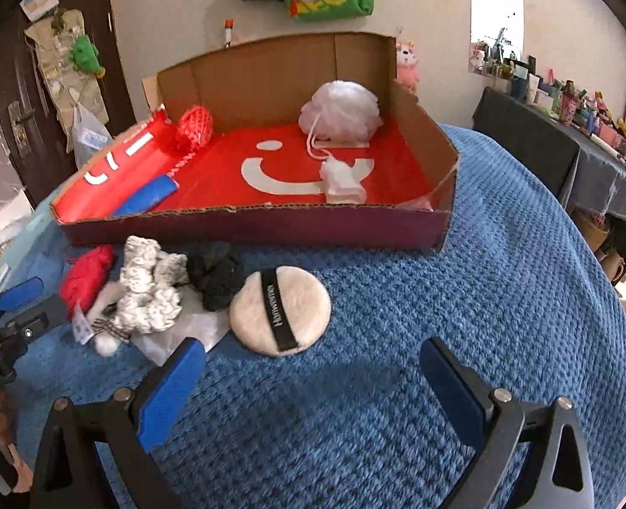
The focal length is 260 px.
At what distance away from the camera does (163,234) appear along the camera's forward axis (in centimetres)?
16.5

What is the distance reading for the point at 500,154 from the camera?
278 mm

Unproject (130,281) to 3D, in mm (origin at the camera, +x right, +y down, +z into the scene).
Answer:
(-107, 14, 126)

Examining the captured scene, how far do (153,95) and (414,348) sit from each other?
17.92 inches

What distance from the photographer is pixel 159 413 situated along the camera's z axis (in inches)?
2.41

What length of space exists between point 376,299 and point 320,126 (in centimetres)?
21.5

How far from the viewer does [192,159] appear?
0.979 feet

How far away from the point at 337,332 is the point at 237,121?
0.347 m

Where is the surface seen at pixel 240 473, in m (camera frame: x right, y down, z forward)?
(-0.031, 0.093, 0.079)

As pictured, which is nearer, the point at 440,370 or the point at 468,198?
the point at 440,370

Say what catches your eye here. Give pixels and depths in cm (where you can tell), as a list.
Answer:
- cardboard box (251,224): 14.7 cm
- black scrunchie (217,274): 12.7 cm
- blue sponge (147,197): 21.4 cm
- white mesh puff (340,108)
- blue cloth (502,289): 13.2 cm
- cream scrunchie (149,287): 13.0 cm

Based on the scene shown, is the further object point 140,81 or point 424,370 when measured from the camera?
point 140,81

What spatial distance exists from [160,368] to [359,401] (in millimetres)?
84

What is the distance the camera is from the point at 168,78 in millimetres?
289

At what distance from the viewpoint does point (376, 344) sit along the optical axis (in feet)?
0.396

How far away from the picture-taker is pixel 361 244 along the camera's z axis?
0.516 ft

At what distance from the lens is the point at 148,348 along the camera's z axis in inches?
4.61
